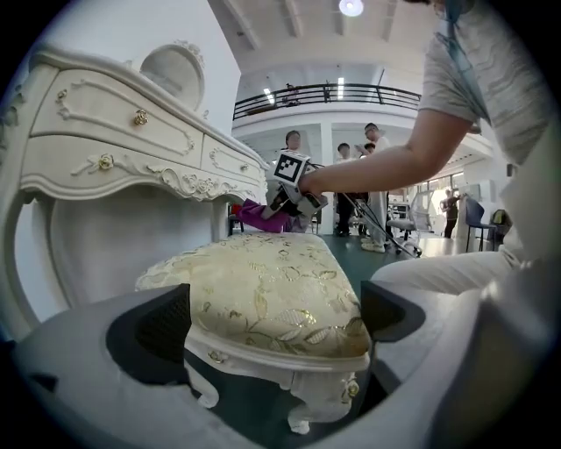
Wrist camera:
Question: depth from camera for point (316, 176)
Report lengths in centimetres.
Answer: Close to 29.2 cm.

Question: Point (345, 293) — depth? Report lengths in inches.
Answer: 4.0 in or so.

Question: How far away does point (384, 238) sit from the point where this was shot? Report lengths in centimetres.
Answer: About 150.3 cm.

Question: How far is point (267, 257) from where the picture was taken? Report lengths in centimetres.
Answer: It's roughly 17.4 cm from the lens.

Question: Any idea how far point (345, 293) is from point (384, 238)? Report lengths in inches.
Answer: I'd say 76.3 in.

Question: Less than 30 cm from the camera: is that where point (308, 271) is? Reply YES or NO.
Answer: YES

